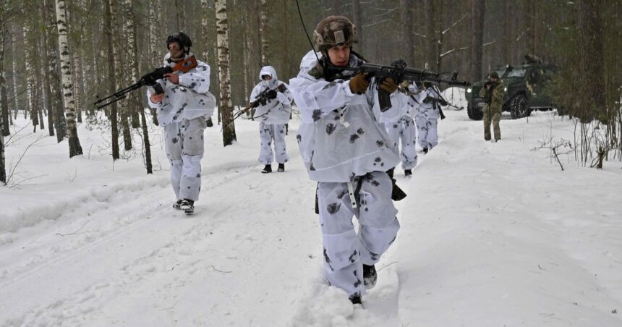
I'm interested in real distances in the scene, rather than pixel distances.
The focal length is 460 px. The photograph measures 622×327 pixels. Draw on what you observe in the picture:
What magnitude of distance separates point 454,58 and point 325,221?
130 ft

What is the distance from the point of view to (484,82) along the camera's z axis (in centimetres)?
1169

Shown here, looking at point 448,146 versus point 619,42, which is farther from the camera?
point 448,146

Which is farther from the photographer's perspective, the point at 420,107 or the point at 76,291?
the point at 420,107

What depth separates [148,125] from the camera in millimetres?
22906

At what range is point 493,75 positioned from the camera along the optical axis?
11.6 m

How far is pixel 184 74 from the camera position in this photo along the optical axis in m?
6.10

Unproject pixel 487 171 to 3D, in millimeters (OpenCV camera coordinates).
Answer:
(2779, 119, 7301)

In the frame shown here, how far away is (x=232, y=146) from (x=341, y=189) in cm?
1014

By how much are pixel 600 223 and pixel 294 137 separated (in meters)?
12.5

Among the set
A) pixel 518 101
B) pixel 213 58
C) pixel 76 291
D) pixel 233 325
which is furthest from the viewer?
pixel 213 58

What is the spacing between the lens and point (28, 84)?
80.5 ft

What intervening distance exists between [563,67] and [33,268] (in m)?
14.8

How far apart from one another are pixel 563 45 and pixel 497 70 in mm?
4732

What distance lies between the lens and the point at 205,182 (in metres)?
8.40

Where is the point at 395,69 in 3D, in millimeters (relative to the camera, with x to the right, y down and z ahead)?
(544, -605, 2998)

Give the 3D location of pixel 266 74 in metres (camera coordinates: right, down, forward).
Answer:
(-0.91, -1.82, 9.55)

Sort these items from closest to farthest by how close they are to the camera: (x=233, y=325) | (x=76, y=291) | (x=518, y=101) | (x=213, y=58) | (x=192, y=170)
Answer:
(x=233, y=325), (x=76, y=291), (x=192, y=170), (x=518, y=101), (x=213, y=58)

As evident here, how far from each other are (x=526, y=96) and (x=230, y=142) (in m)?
12.0

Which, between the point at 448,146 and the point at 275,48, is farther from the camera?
the point at 275,48

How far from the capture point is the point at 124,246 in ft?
15.6

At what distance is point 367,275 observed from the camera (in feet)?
11.4

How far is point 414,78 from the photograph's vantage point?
3.02 metres
